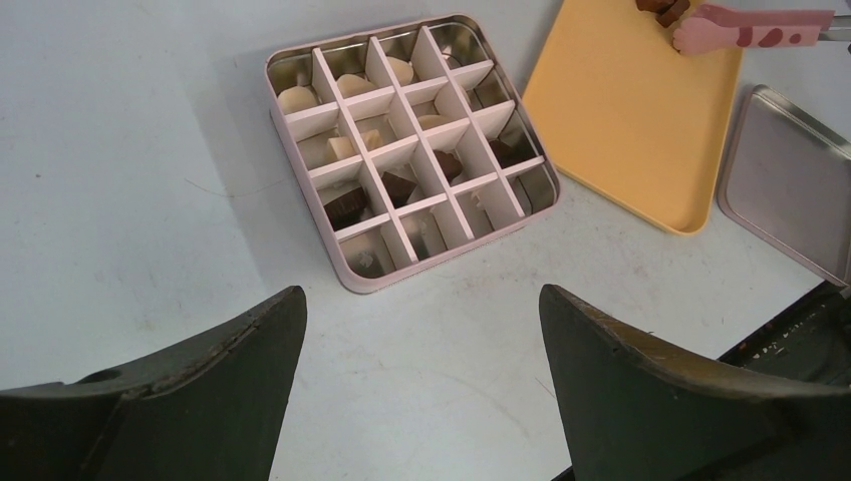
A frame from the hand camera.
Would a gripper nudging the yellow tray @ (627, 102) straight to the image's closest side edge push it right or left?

right

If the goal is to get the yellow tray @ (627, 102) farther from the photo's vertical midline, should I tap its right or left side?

left

